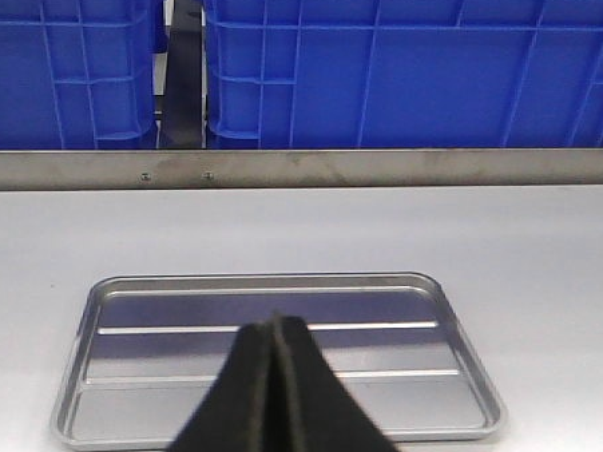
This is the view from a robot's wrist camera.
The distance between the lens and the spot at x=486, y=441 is 0.359 m.
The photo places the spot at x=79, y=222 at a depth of 0.530 m.
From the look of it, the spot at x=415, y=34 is 0.545 m from the camera.
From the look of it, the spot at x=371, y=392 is 0.379 m from the camera.
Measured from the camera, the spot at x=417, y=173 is 0.622 m away.
